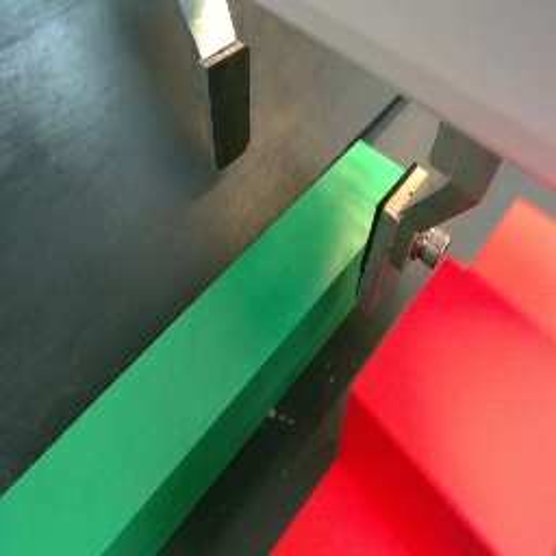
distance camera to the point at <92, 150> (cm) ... 15.9
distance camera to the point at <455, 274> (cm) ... 6.5
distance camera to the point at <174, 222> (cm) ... 17.4
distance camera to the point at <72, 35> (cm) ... 15.7
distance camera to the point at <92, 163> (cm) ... 15.9
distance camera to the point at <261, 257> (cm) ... 15.2
